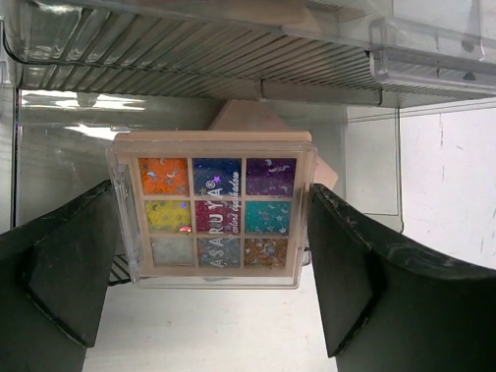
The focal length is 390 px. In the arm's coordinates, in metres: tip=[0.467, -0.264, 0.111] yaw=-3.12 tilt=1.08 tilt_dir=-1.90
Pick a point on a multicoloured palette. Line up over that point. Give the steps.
Multicoloured palette: pixel (213, 221)
Where the gripper would land: (213, 191)
Gap right in the picture ≈ -0.003 m
Gap up in the picture ≈ -0.011 m
Picture right, in the arm's axes = (cos(yaw), sin(yaw)) = (cos(-3.12), sin(-3.12)) = (-1.000, -0.022)
Picture up, in the arm's axes = (-sin(yaw), cos(yaw)) = (0.022, -1.000)
Move = gap right × picture right + gap up × picture up = -0.003 × (-1.000, -0.022) + (-0.011) × (0.022, -1.000) = (0.003, 0.011) m
Target = tip + move = (0.467, -0.264) + (0.003, 0.011) = (0.470, -0.253) m
Distance to move = √(0.003² + 0.011²) = 0.011 m
Lined up already (within 0.02 m)? 0.011 < 0.02, so yes
